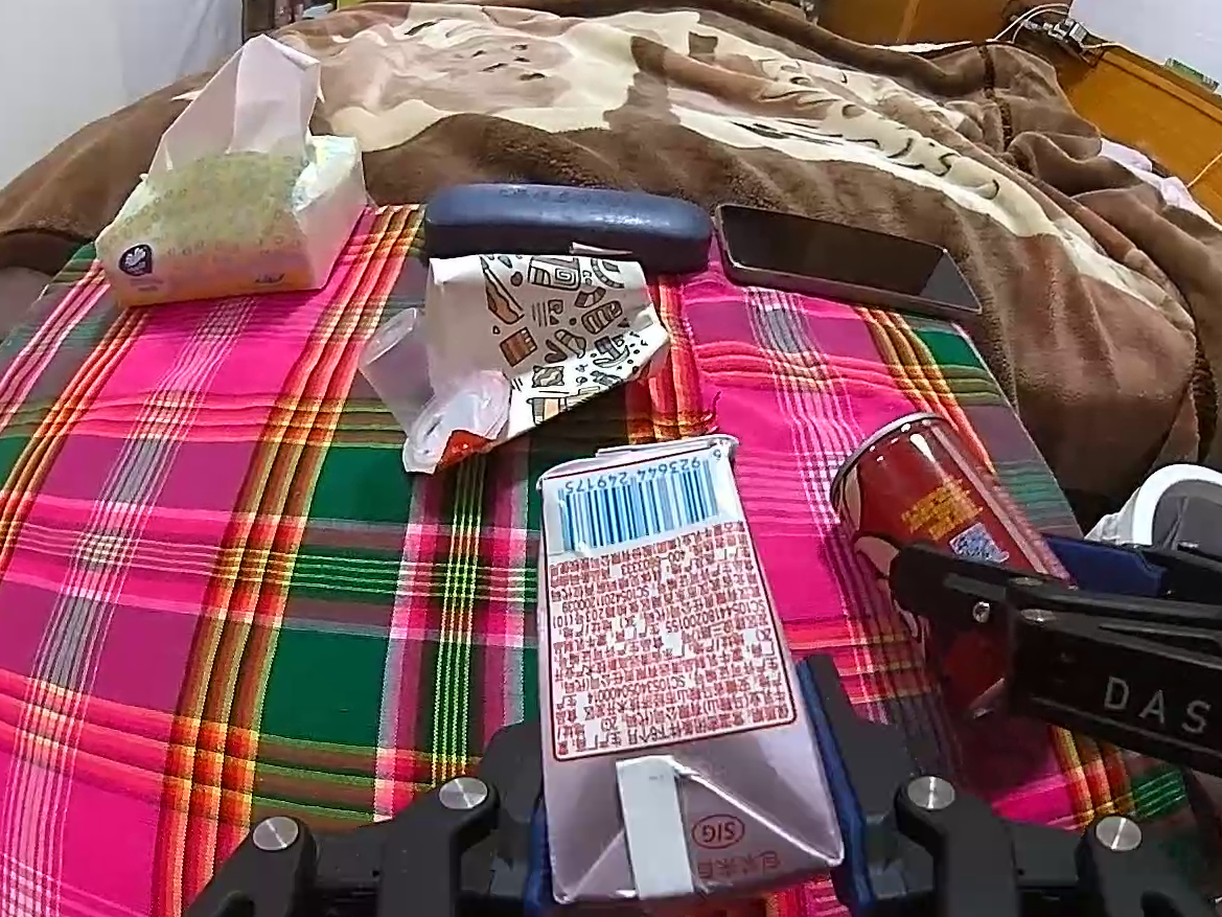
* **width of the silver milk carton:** 4 centimeters.
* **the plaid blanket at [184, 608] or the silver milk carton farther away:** The plaid blanket.
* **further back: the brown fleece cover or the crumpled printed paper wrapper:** The brown fleece cover.
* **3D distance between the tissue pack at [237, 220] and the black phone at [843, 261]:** 31 centimeters.
